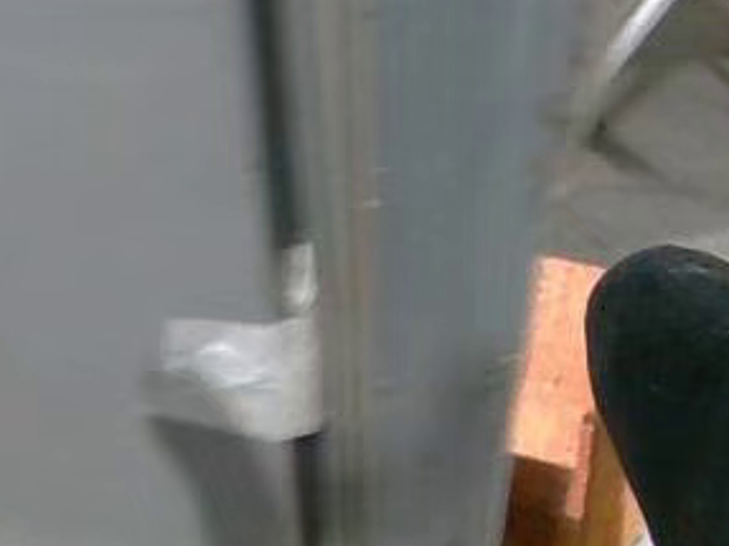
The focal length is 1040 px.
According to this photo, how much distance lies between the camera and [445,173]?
165 millimetres

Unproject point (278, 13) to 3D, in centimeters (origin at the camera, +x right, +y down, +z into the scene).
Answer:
(-1.2, -3.7, 14.8)

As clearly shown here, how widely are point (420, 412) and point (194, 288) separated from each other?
5.3cm

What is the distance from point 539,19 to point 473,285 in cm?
5.4

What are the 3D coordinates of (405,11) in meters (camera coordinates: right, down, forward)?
(0.005, -0.035, 0.142)

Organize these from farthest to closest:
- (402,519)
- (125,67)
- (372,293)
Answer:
(402,519) > (372,293) > (125,67)

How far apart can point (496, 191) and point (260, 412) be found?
78 mm

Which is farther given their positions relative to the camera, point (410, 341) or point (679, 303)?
point (410, 341)

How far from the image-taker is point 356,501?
23.7 cm

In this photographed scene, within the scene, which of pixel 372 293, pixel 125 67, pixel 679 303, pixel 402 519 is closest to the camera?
pixel 679 303

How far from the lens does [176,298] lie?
0.648 feet

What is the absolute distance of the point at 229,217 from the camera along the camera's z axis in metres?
0.181

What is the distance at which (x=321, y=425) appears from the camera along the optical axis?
21.8 centimetres

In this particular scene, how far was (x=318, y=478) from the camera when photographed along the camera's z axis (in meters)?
0.233

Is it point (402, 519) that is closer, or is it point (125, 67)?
point (125, 67)

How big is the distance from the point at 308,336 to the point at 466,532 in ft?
0.266

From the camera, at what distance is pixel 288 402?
0.214 meters

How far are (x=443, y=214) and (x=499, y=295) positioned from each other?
0.024 m

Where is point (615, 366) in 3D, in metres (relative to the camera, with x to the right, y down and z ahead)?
(0.024, 0.009, 0.104)

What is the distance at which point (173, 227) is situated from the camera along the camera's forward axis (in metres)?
0.183

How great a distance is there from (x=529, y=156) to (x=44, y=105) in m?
0.077

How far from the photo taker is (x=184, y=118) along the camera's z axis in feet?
0.540
